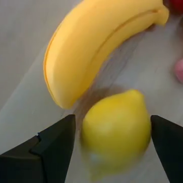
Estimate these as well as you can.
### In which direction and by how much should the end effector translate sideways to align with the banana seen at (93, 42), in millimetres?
My estimate is 13 millimetres to the left.

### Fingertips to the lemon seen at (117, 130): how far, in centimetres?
About 1.7 centimetres from the lemon seen at (117, 130).

